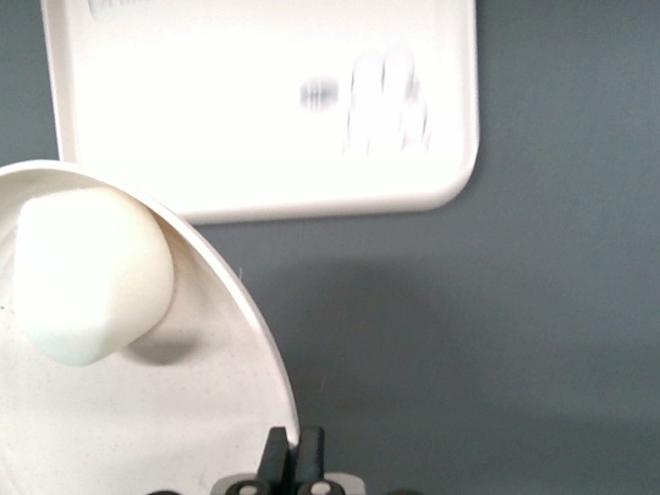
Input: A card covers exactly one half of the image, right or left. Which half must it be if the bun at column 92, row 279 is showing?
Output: Right.
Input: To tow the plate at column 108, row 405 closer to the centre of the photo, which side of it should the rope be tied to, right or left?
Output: Right.
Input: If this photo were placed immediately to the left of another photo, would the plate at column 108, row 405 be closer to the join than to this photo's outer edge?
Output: No.
